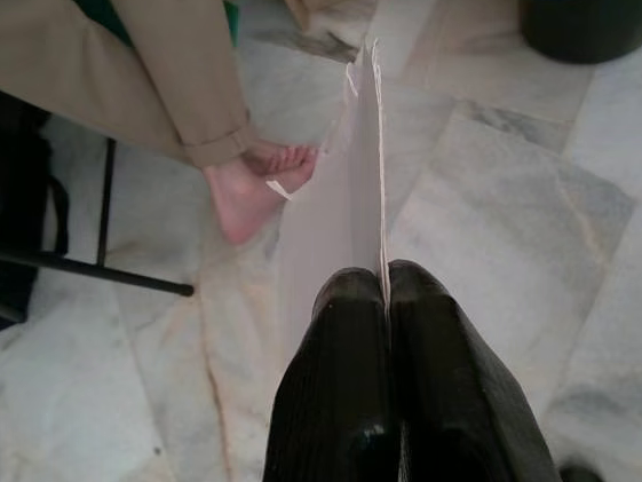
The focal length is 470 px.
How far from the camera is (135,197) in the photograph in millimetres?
1029

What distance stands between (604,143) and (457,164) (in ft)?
0.755

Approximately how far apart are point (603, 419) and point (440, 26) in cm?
73.1

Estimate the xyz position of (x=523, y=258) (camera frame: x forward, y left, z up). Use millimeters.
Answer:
(703, -313, -26)

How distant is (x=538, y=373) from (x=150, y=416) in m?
0.669

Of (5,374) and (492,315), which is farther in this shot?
(5,374)

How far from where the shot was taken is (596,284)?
0.656 metres

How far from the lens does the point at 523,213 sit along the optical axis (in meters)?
0.724

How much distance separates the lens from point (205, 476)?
78.3 cm

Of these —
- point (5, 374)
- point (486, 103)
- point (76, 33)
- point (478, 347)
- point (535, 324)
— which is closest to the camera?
point (478, 347)

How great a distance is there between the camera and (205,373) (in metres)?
0.841

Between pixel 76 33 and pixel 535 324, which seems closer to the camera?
pixel 76 33

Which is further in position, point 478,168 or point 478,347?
point 478,168

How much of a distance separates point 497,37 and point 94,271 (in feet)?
2.670

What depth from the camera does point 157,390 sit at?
86.7 centimetres

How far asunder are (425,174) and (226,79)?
36.6cm

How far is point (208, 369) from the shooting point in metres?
0.841

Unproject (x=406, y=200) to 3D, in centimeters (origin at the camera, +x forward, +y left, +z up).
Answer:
(80.1, -14.9, 6.9)

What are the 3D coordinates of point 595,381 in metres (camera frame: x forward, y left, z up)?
(0.618, -0.378, -0.194)

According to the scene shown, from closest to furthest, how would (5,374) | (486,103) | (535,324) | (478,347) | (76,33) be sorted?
1. (478,347)
2. (76,33)
3. (535,324)
4. (486,103)
5. (5,374)

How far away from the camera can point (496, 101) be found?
0.808 m

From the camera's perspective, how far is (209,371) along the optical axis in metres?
0.838

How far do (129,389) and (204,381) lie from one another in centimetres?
16.4
